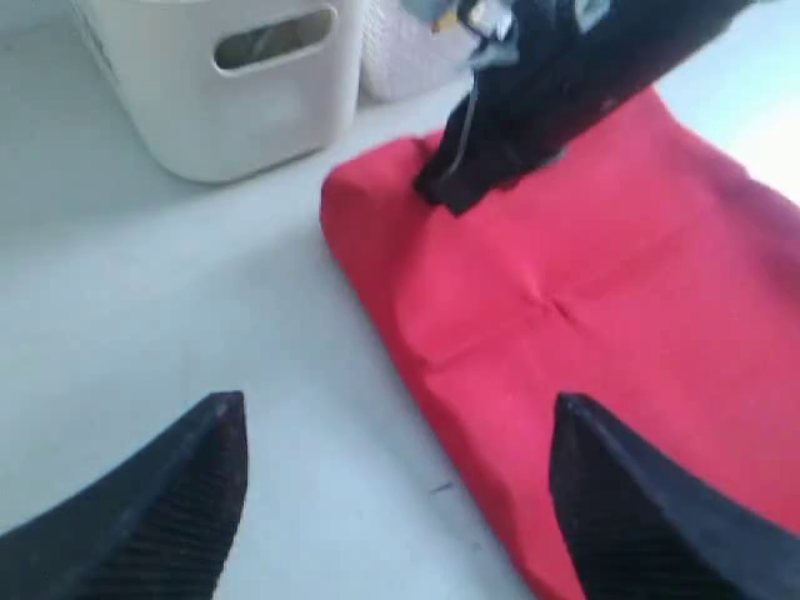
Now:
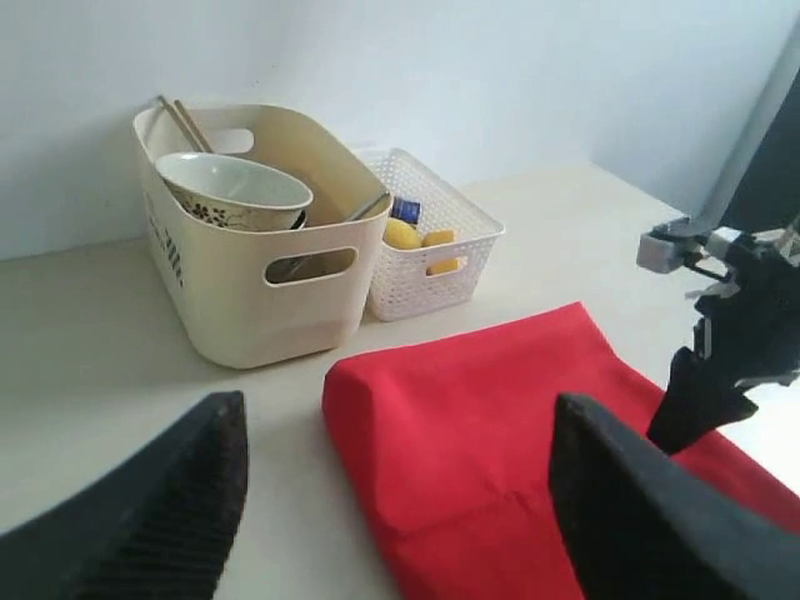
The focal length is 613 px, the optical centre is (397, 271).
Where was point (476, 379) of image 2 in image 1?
hidden
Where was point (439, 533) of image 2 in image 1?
[473, 357]
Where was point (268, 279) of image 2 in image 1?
[221, 65]
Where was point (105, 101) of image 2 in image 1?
out of view
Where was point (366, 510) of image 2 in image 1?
[387, 340]
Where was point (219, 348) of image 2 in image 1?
[184, 161]
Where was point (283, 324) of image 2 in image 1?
[257, 124]
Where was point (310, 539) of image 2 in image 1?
[326, 378]
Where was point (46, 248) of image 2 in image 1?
out of view
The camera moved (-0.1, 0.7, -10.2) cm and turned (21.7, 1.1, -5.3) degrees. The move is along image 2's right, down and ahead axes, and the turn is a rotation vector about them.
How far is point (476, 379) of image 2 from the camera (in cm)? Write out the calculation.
Match in image 1: hidden, so can't triangulate
Depth by eye ≈ 53.4 cm
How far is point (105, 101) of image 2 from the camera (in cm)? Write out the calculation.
Match in image 1: out of view, so can't triangulate
Depth by eye ≈ 55.8 cm
